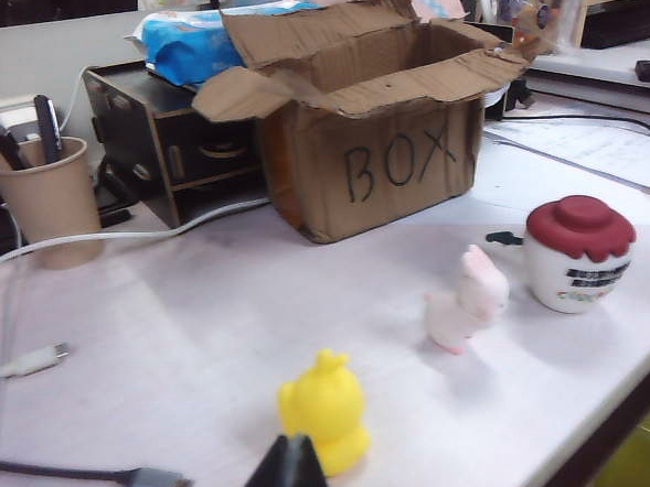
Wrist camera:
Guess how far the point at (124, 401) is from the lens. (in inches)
roughly 11.8 inches
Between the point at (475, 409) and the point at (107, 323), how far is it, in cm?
roughly 25.7 centimeters
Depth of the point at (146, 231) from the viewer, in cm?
roughly 44.5 centimeters
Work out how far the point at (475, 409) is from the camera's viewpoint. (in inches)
roughly 10.8 inches
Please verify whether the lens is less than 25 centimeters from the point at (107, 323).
no
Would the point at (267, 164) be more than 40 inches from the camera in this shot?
no
